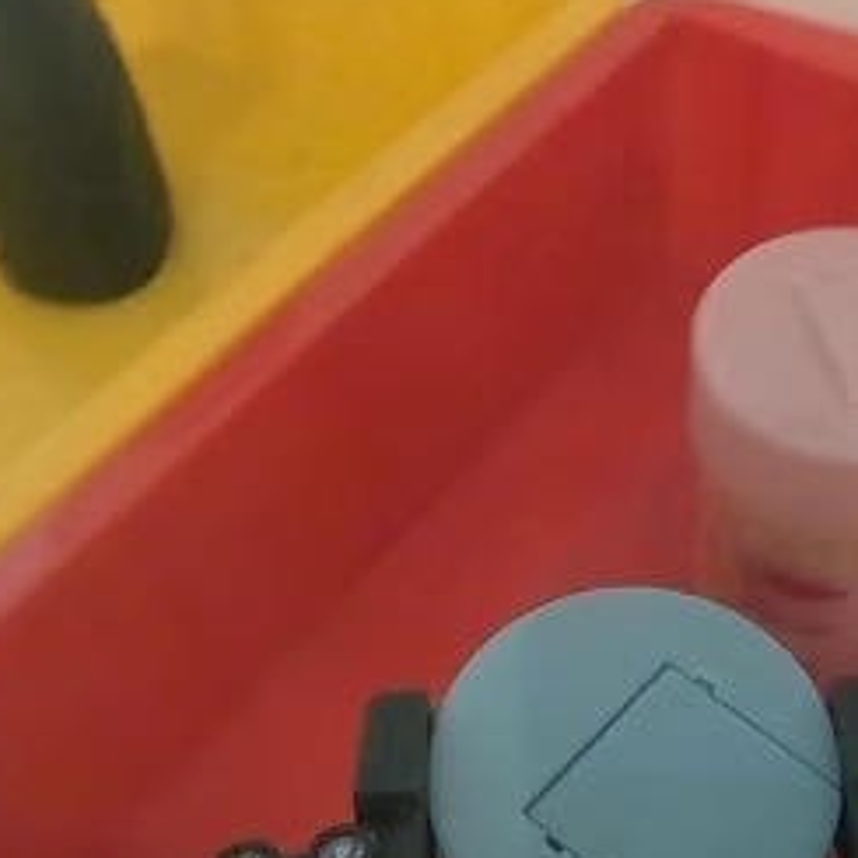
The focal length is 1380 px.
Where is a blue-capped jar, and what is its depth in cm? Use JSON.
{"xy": [632, 779], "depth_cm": 15.2}
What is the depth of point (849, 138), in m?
0.308
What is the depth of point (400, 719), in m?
0.158
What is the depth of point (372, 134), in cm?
41.2
